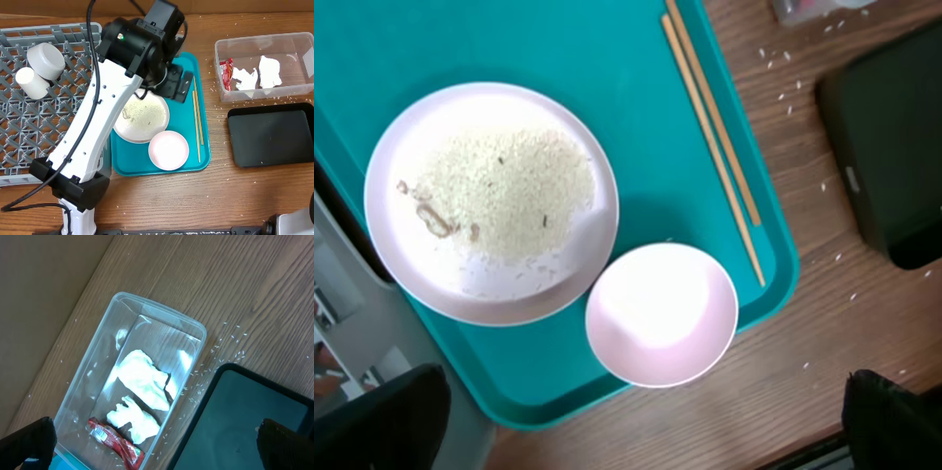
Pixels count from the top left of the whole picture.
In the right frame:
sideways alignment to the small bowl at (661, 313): 11 millimetres to the right
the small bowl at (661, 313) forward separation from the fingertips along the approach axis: 228 millimetres
